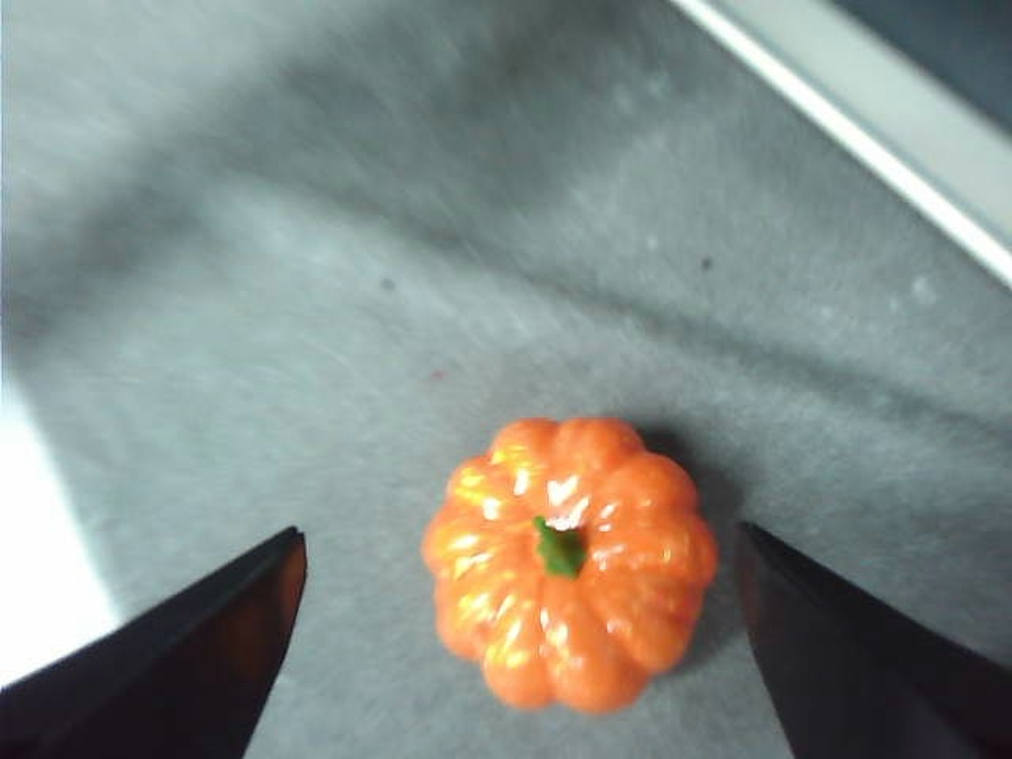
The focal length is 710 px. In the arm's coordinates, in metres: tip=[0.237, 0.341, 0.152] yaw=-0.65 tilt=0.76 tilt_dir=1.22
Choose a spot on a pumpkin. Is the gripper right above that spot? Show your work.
Pumpkin: at (571, 562)
Spot straight below the gripper: (578, 572)
Offset right in the image ≈ -0.002 m
Offset up in the image ≈ 0.002 m
Image right, in the arm's axes = (cos(yaw), sin(yaw)) = (cos(-0.65), sin(-0.65)) = (0.796, -0.605)
Image up, in the arm's axes = (-sin(yaw), cos(yaw)) = (0.605, 0.796)
Move = offset right × image right + offset up × image up = -0.002 × (0.796, -0.605) + 0.002 × (0.605, 0.796) = (0.000, 0.003) m
New position = tip + move = (0.237, 0.341) + (0.000, 0.003) = (0.237, 0.344) m
Distance to move = √(0.000² + 0.003²) = 0.003 m
Lined up (within 0.02 m)? 0.003 < 0.02, so yes
